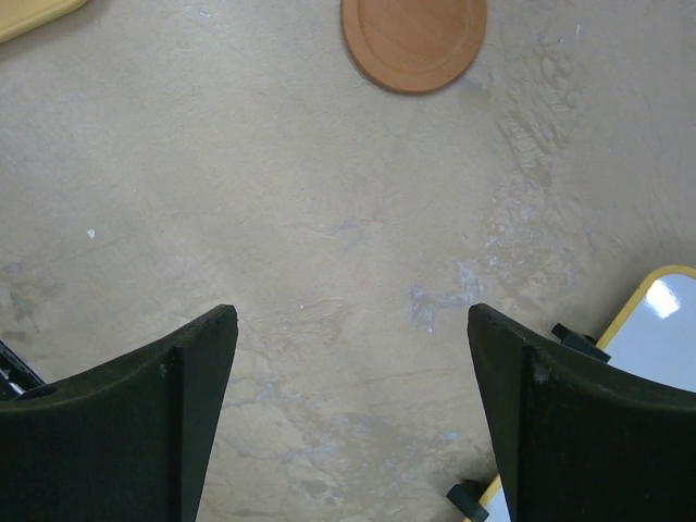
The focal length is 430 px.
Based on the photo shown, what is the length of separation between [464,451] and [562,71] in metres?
0.291

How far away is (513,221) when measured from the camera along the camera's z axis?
0.301 metres

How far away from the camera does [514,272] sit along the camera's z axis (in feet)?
1.019

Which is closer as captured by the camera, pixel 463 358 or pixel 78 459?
pixel 78 459

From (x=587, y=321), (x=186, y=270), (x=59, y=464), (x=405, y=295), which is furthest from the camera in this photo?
(x=587, y=321)

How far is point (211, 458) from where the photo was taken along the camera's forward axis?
323 mm

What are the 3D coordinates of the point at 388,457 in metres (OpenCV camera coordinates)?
(0.027, 0.152, 0.338)

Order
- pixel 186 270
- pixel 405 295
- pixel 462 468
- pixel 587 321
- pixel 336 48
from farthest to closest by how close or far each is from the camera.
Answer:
pixel 462 468 → pixel 587 321 → pixel 405 295 → pixel 186 270 → pixel 336 48

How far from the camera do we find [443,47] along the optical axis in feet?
0.862

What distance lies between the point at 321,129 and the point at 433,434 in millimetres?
244

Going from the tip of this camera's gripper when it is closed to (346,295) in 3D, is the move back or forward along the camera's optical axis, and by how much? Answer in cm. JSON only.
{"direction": "forward", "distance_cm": 15.2}

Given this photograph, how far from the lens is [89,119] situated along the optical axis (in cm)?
25.8

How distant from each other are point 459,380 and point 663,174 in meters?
0.211

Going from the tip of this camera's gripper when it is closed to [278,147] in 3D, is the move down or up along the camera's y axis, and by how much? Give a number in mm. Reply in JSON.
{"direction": "up", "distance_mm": 92}

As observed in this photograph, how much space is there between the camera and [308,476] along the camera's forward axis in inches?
13.19

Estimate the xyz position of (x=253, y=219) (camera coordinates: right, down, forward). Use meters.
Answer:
(-0.067, -0.031, 0.282)

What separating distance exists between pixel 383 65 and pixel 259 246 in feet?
0.457

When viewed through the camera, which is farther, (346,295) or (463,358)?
(463,358)

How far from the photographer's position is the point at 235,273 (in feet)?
0.951

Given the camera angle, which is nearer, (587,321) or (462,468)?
(587,321)

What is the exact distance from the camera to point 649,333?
289 mm

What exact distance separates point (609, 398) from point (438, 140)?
239 millimetres

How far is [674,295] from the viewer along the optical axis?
285mm

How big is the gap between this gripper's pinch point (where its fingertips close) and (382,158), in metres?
0.159

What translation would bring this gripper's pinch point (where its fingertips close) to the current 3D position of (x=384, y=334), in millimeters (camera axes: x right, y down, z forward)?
(22, 33, 162)

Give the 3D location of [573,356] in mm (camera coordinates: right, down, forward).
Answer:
(49, 20, 96)

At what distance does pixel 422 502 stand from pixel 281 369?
16.9 centimetres
